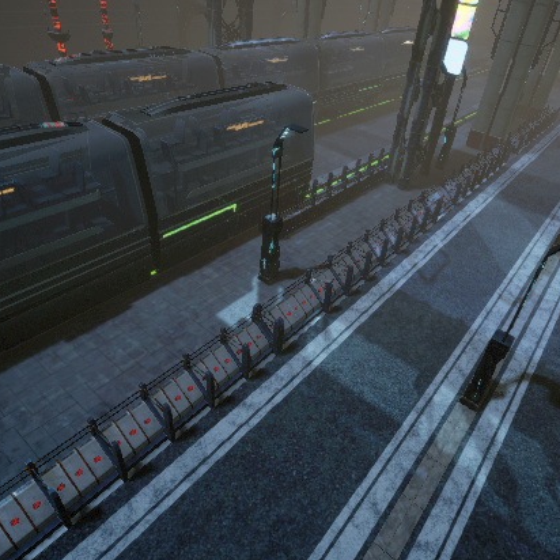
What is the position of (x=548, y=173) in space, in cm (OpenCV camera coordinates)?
(1672, -667, 2526)

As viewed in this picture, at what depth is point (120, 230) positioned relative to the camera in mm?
14705

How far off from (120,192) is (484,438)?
491 inches

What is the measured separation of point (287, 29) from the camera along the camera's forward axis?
47299 mm

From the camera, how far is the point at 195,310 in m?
14.1

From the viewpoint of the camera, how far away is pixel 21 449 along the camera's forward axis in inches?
409

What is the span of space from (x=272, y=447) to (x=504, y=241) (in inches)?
559

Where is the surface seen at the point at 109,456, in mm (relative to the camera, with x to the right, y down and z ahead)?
(-3534, 3666, 9762)

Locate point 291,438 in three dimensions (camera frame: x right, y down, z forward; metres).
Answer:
(0.32, 3.80, 10.77)

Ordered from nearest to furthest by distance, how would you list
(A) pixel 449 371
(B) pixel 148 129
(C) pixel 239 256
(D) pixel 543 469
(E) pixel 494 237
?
(D) pixel 543 469, (A) pixel 449 371, (C) pixel 239 256, (E) pixel 494 237, (B) pixel 148 129

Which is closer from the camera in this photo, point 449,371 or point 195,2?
point 449,371

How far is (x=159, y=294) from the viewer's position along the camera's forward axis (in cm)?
1458

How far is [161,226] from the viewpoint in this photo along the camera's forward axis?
14164mm

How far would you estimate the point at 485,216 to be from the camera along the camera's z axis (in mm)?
20243

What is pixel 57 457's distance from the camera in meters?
10.3

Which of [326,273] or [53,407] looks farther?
[326,273]

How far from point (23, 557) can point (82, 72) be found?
33798mm

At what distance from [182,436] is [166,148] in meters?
8.43

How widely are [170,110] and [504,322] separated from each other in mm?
13023

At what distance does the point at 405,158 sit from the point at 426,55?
71.8 ft

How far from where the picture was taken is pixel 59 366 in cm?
1218

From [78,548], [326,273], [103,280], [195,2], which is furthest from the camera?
[195,2]

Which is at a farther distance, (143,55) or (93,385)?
(143,55)
